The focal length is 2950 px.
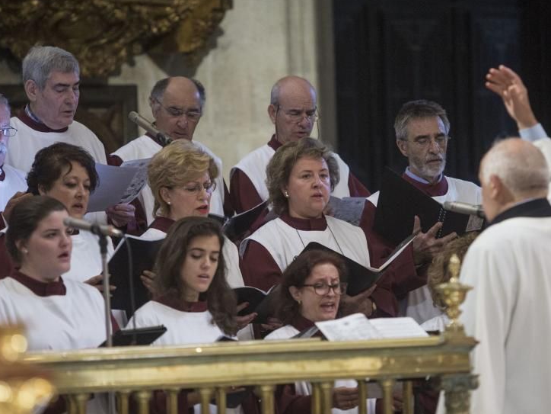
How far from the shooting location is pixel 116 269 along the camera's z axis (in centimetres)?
1256

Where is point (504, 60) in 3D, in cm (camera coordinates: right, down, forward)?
(177, -113, 2273)

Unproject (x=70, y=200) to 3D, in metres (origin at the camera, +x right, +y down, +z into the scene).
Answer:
(-0.91, -0.03, 13.00)

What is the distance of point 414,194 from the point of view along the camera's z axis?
14.3 metres

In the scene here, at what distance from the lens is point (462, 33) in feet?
74.0

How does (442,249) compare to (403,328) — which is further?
(442,249)

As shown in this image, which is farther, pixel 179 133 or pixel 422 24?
pixel 422 24

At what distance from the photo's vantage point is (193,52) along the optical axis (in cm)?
1970

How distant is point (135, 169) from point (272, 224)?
3.37 ft

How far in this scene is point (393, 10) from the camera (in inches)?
880

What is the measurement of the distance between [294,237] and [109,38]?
4.95 m

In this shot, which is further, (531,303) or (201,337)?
(201,337)

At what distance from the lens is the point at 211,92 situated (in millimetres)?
20341

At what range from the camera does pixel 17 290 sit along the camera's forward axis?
11.6 metres

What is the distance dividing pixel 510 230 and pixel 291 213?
4.50m

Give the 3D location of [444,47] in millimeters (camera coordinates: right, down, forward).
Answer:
(1285, -1212, 22473)

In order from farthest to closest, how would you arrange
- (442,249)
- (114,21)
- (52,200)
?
(114,21)
(442,249)
(52,200)

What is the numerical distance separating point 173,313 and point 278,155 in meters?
2.47

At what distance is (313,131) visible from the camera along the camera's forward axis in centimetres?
1993

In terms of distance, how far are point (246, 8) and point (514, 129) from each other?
2788 mm

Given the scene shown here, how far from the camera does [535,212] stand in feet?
34.1

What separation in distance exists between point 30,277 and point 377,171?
33.6 feet

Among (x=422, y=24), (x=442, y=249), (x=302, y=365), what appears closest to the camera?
(x=302, y=365)
